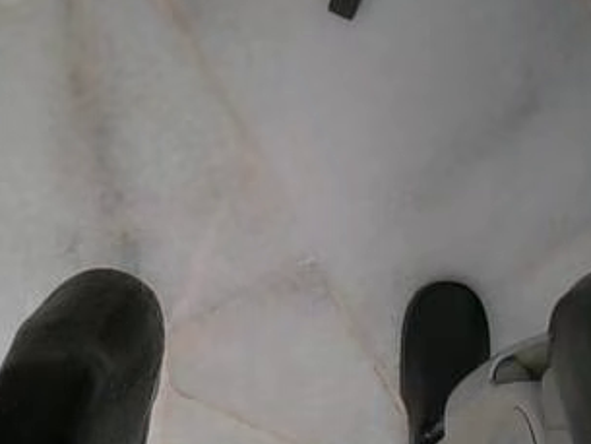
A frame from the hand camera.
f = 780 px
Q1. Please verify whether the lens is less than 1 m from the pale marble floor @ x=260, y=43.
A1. Yes.

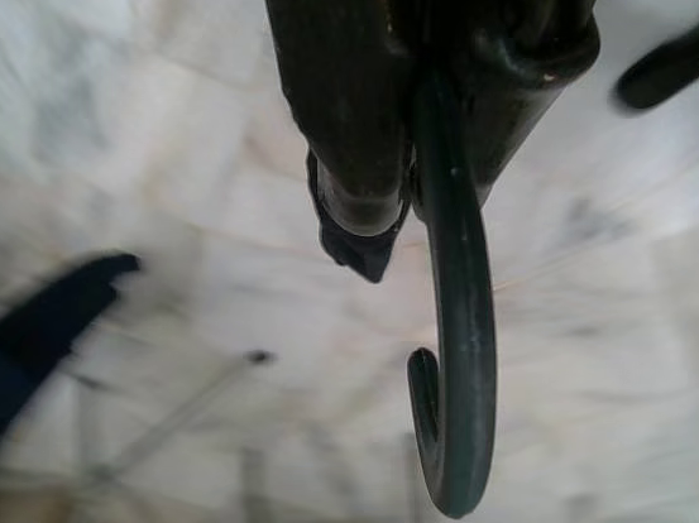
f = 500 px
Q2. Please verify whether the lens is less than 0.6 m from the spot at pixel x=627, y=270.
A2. No.

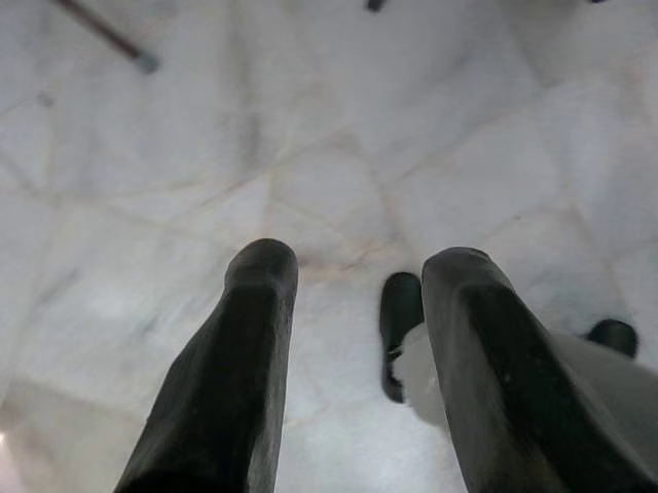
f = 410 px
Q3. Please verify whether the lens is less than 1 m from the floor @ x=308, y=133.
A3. Yes.

